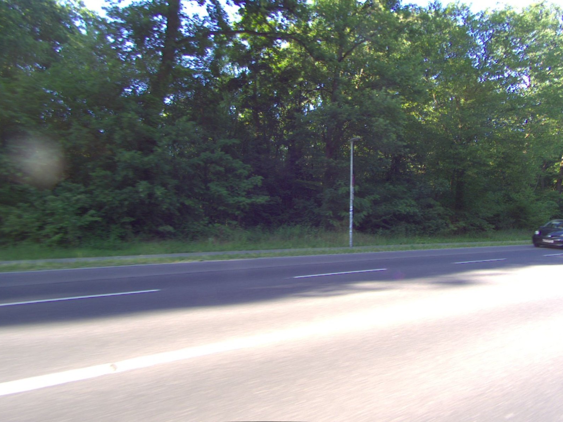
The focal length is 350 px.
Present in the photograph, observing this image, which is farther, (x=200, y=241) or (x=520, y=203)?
(x=520, y=203)

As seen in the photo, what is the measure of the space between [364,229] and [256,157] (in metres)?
8.06

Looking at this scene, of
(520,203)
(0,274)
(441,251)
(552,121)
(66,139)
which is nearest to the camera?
(0,274)

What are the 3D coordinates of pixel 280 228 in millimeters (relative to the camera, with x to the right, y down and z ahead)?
(-45, 863, 17939)

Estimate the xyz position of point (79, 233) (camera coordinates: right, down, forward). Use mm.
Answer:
(-8069, 865, 13514)

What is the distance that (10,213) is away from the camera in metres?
11.7

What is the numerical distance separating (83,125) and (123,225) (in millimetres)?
4447

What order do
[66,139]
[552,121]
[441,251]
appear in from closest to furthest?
[441,251], [66,139], [552,121]

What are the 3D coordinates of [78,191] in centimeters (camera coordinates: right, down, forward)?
(-845, -76, 1411)

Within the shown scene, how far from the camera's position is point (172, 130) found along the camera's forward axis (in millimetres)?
14856

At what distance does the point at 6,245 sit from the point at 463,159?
26.0 m

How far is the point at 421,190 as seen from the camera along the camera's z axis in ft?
85.9

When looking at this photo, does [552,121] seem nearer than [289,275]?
No

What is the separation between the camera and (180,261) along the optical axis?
9345 millimetres

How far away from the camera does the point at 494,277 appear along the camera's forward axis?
8.08 meters

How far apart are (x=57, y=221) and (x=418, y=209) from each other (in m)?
21.2

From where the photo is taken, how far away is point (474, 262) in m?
10.6

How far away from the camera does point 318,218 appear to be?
70.1 feet

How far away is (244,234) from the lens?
16.4 meters

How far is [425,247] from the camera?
48.0ft

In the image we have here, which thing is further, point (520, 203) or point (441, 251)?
point (520, 203)

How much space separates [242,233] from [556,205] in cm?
3955

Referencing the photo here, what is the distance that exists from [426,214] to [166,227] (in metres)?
17.8
